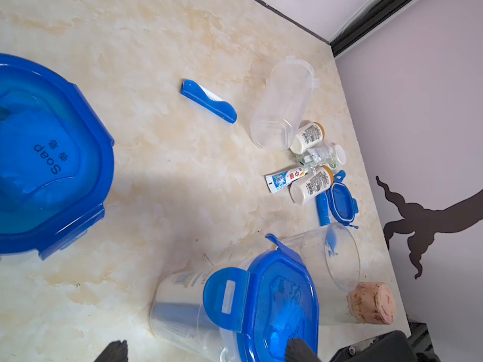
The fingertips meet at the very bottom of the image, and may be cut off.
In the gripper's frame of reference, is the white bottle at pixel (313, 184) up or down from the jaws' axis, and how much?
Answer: Down 93 mm.
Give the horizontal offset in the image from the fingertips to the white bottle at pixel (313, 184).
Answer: Right 192 mm.
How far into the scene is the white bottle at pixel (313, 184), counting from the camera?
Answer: Around 470 mm.
